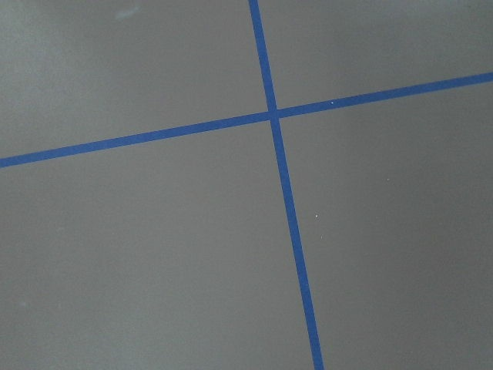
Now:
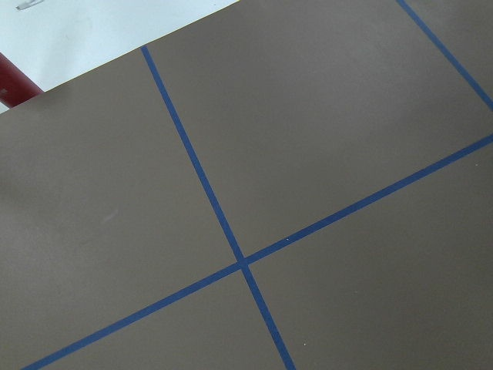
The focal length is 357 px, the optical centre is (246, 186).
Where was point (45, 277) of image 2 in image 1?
[37, 64]
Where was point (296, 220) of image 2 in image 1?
[348, 83]
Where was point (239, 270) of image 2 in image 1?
[268, 121]
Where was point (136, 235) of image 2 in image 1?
[156, 45]
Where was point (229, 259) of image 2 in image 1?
[260, 107]
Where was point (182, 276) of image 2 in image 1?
[200, 109]
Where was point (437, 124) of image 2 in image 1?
out of view
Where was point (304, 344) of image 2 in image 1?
[315, 215]
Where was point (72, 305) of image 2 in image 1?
[65, 105]
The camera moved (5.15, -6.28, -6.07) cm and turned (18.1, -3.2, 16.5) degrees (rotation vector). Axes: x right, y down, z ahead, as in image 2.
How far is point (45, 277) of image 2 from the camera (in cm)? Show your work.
Same point in image 1: (37, 64)
Lens distortion: small
Without the rotation = (37, 64) rotated by (-18.1, 3.2, -16.5) degrees = (60, 238)
Parallax in y = 238 − 277 = -39 px
Pixels from centre = 238 − 186 = 52 px
Depth = (focal length × move down − pixels from centre × move ahead) ÷ parallax = (357 × (-6.28) − 52 × (-6.07)) ÷ (-39) = (-2241.96 − (-315.64)) ÷ (-39) = -1926.32 ÷ (-39) = 49.4 cm
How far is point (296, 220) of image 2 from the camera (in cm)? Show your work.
Same point in image 1: (348, 83)
Lens distortion: small
Without the rotation = (348, 83) rotated by (-18.1, 3.2, -16.5) degrees = (347, 170)
Parallax in x = 347 − 296 = 51 px
Pixels from centre = 347 − 246 = 101 px
Depth = (focal length × move right − pixels from centre × move ahead) ÷ parallax = (357 × 5.15 − 101 × (-6.07)) ÷ 51 = (1838.55 − (-613.07)) ÷ 51 = 2451.62 ÷ 51 = 48.1 cm
